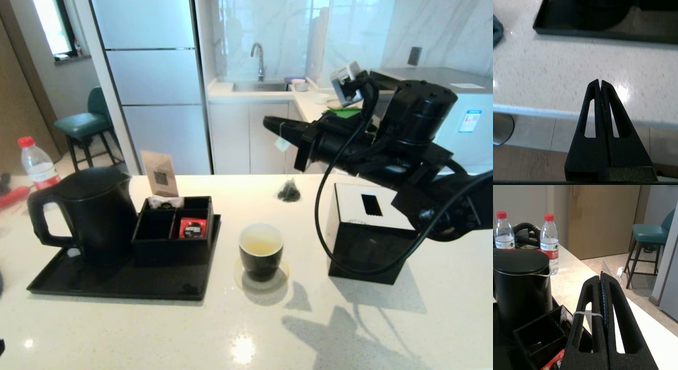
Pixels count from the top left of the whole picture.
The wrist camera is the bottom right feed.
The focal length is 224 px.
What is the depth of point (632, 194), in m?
2.821
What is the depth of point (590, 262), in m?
2.874
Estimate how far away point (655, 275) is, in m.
2.422
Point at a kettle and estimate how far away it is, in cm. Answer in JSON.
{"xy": [521, 286], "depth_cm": 44.6}
